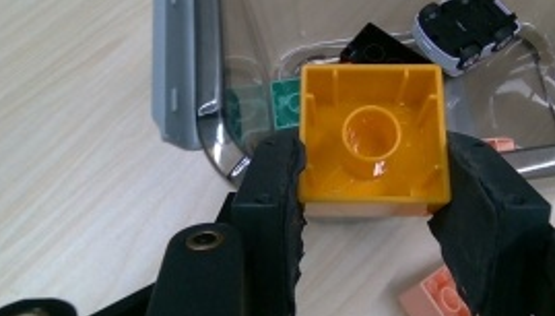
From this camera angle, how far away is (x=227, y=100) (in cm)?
16.1

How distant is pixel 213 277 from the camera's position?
0.211 ft

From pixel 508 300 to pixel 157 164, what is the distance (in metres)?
0.25

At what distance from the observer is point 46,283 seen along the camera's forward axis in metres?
0.28

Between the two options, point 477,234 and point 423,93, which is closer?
point 477,234

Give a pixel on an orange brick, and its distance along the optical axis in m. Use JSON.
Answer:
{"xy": [370, 139], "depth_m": 0.118}

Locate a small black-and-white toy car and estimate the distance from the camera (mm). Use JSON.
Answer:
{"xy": [465, 27], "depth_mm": 253}

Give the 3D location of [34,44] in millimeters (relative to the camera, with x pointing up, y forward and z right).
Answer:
(81, 336, -170)

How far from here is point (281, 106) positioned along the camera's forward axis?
0.911ft

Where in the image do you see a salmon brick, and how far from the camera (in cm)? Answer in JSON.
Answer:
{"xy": [436, 302], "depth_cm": 22.2}

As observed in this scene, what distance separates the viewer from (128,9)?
33.9 centimetres

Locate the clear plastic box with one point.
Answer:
[205,54]

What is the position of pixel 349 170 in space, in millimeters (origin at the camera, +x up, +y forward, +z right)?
(-3, 111, 18)

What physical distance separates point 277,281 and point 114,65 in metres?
0.28

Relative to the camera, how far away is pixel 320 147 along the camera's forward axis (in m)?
0.12

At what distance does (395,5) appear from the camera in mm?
317

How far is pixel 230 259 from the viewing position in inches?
2.68

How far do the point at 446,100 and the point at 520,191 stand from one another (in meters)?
0.23

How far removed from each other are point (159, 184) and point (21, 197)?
85 millimetres

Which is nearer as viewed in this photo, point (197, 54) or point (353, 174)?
point (353, 174)

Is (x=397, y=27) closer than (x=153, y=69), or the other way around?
(x=153, y=69)
